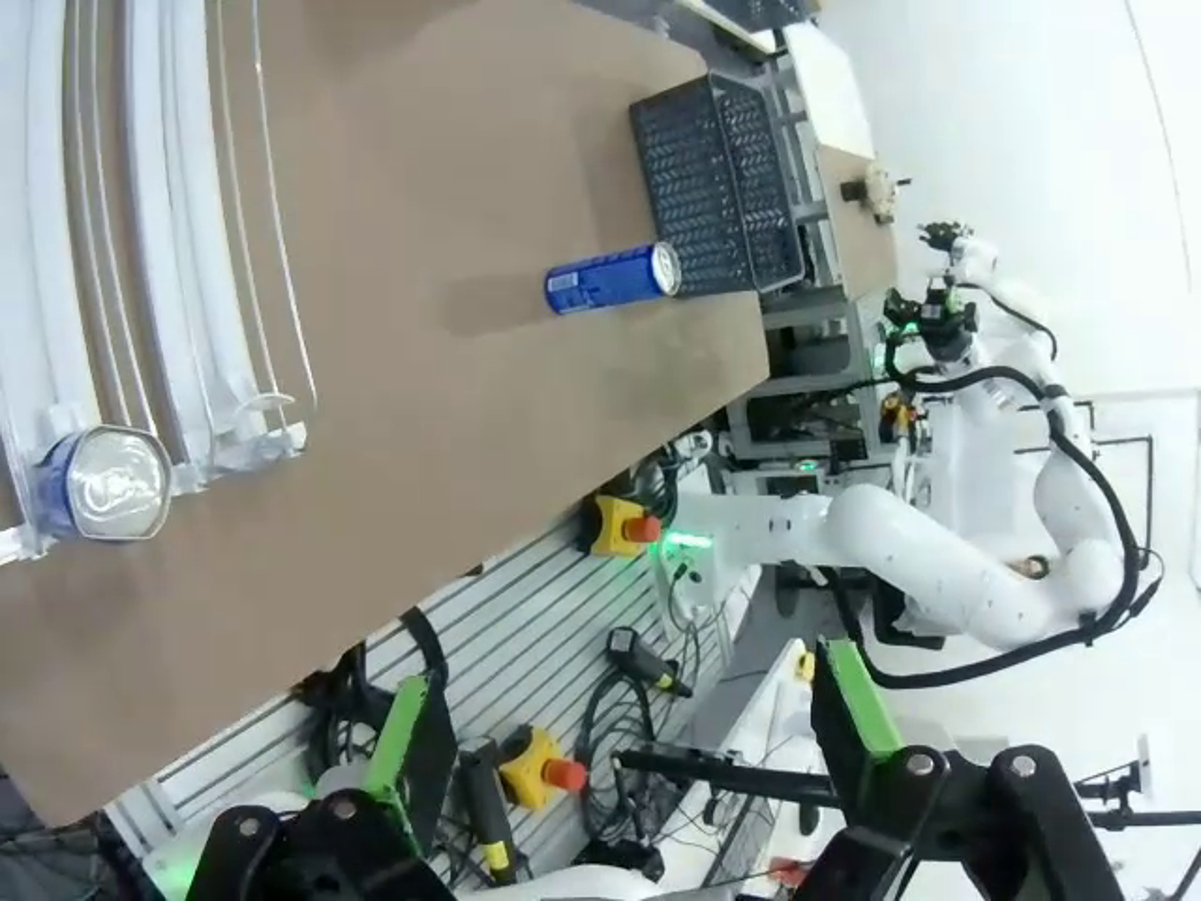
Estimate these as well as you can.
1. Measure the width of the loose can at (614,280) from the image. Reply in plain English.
The breadth of the loose can at (614,280) is about 5.1 cm.
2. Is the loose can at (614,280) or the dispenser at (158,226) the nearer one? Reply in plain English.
Depth-wise, of the loose can at (614,280) and the dispenser at (158,226), the nearer is the dispenser.
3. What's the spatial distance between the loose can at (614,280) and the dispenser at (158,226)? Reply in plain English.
The actual distance between the loose can at (614,280) and the dispenser at (158,226) is close to 41.4 cm.
